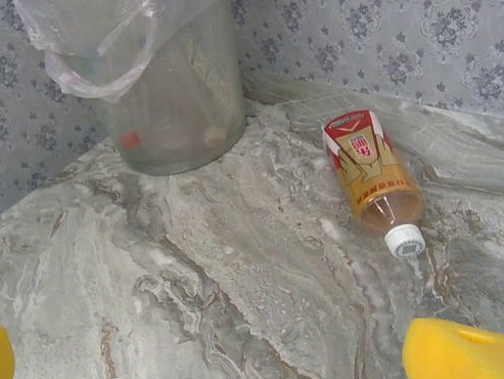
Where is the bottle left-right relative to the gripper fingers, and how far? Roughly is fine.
7 inches right

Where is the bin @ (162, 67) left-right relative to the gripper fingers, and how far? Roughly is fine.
2 inches left

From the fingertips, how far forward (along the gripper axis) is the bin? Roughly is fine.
Around 16 inches

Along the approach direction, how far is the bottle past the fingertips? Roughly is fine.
Around 12 inches

